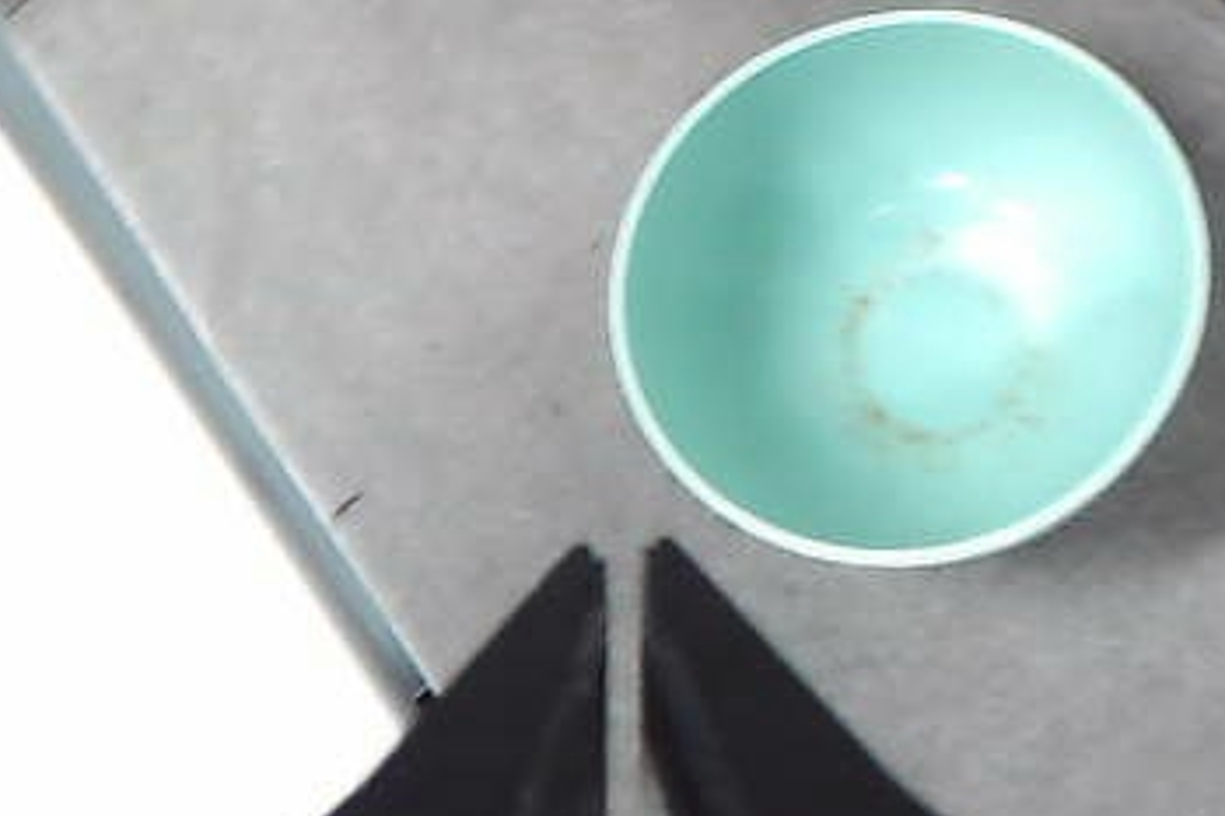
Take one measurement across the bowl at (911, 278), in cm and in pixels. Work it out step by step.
Actual size ≈ 12.1 cm
Edges: (610, 288), (1209, 288)
Apparent size = 1209 - 610 = 599 px
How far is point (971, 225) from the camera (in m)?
0.372
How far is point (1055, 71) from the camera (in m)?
0.335
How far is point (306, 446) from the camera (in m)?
0.414
